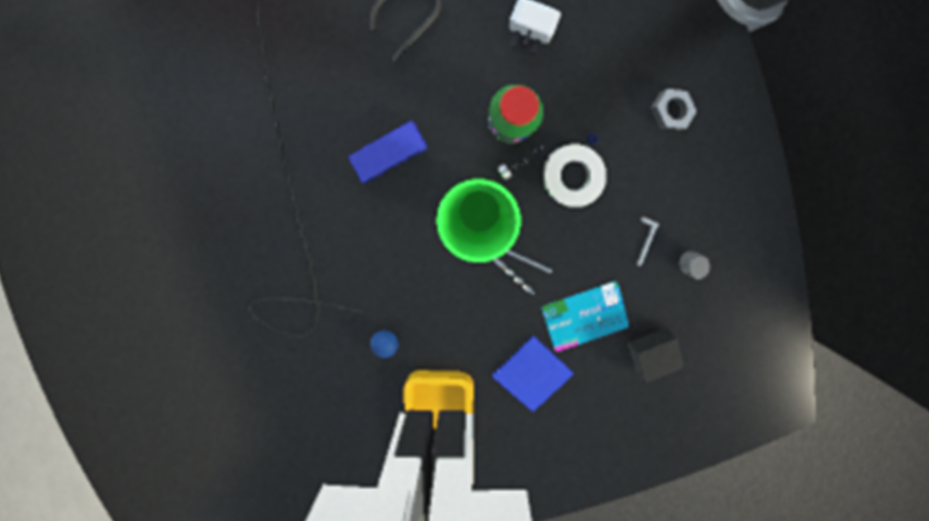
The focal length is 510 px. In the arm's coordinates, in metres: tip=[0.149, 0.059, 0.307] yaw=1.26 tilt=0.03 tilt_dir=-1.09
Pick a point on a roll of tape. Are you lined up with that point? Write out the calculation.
Roll of tape: pixel (592, 184)
Going straight down, the gripper lands at: (471, 242)
Gap right in the image: about 0.122 m
Gap up in the image: about 0.062 m
Image right, in the arm's axes = (cos(yaw), sin(yaw)) = (cos(1.26), sin(1.26)) = (0.306, 0.952)
Image up, in the arm's axes = (-sin(yaw), cos(yaw)) = (-0.952, 0.306)
Move = gap right * image right + gap up * image up = 0.122 * (0.306, 0.952) + 0.062 * (-0.952, 0.306) = (-0.022, 0.135) m
Goal = tip + move = (0.149, 0.059) + (-0.022, 0.135) = (0.127, 0.194) m
Distance to move = sqrt((-0.022)^2 + 0.135^2) = 0.137 m
Lined up (within 0.02 m)? 0.137 >= 0.02, so no
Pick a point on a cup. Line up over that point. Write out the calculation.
Cup: pixel (478, 221)
Going straight down, the gripper lands at: (471, 242)
Gap right in the image: about 0.008 m
Gap up in the image: about 0.023 m
Image right, in the arm's axes = (cos(yaw), sin(yaw)) = (cos(1.26), sin(1.26)) = (0.306, 0.952)
Image up, in the arm's axes = (-sin(yaw), cos(yaw)) = (-0.952, 0.306)
Move = gap right * image right + gap up * image up = 0.008 * (0.306, 0.952) + 0.023 * (-0.952, 0.306) = (-0.019, 0.015) m
Goal = tip + move = (0.149, 0.059) + (-0.019, 0.015) = (0.130, 0.074) m
Distance to move = sqrt((-0.019)^2 + 0.015^2) = 0.024 m
Lined up before moving (within 0.02 m)? 0.024 >= 0.02, so no
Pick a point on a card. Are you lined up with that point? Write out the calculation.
Card: pixel (585, 317)
Going straight down, the gripper lands at: (471, 242)
Gap right in the image: about 0.124 m
Gap up in the image: about -0.081 m
Image right, in the arm's axes = (cos(yaw), sin(yaw)) = (cos(1.26), sin(1.26)) = (0.306, 0.952)
Image up, in the arm's axes = (-sin(yaw), cos(yaw)) = (-0.952, 0.306)
Move = gap right * image right + gap up * image up = 0.124 * (0.306, 0.952) + (-0.081) * (-0.952, 0.306) = (0.115, 0.093) m
Goal = tip + move = (0.149, 0.059) + (0.115, 0.093) = (0.264, 0.152) m
Distance to move = sqrt(0.115^2 + 0.093^2) = 0.148 m
Lined up (within 0.02 m)? 0.148 >= 0.02, so no
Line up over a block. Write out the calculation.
Block: pixel (389, 151)
Going straight down, the gripper lands at: (471, 242)
Gap right in the image: about -0.079 m
Gap up in the image: about 0.095 m
Image right, in the arm's axes = (cos(yaw), sin(yaw)) = (cos(1.26), sin(1.26)) = (0.306, 0.952)
Image up, in the arm's axes = (-sin(yaw), cos(yaw)) = (-0.952, 0.306)
Move = gap right * image right + gap up * image up = -0.079 * (0.306, 0.952) + 0.095 * (-0.952, 0.306) = (-0.115, -0.046) m
Goal = tip + move = (0.149, 0.059) + (-0.115, -0.046) = (0.034, 0.013) m
Distance to move = sqrt((-0.115)^2 + (-0.046)^2) = 0.124 m
Lined up before moving (within 0.02 m)? 0.124 >= 0.02, so no
